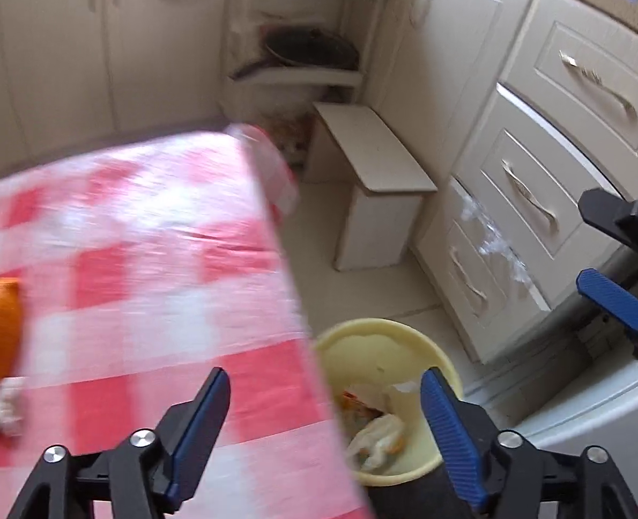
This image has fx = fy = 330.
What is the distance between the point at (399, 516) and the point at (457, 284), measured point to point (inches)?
Somewhere around 18.9 in.
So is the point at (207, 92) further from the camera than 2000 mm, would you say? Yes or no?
No
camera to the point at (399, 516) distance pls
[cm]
Estimated at 43.3 cm.
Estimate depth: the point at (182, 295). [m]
It's about 0.214 m away.
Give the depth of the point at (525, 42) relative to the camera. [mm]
It's 374 mm away.
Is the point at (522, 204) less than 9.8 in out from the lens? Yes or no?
No
